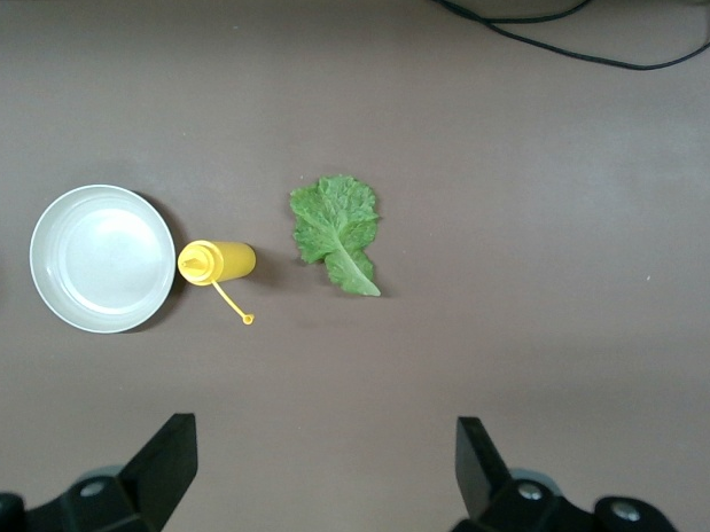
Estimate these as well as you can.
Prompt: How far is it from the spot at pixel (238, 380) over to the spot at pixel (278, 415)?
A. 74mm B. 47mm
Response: A. 74mm

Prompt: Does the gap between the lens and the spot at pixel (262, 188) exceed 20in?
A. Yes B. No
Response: A. Yes

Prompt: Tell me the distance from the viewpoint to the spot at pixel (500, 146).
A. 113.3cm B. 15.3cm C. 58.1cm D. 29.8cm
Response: C. 58.1cm

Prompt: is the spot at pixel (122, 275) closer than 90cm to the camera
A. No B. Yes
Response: B. Yes

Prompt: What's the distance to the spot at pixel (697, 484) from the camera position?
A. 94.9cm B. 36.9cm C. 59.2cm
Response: C. 59.2cm

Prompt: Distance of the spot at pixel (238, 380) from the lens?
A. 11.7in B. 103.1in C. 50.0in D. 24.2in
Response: D. 24.2in

